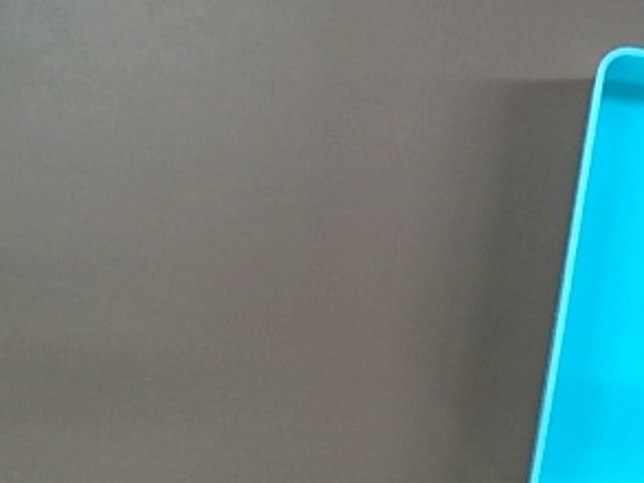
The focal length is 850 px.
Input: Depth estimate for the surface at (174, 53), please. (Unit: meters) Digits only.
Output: 0.568
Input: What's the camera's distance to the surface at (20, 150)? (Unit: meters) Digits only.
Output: 0.597
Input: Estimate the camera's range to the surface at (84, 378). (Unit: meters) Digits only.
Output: 0.611
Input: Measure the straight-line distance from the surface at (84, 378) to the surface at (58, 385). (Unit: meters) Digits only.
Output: 0.019
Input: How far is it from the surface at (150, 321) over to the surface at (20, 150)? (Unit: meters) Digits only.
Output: 0.140
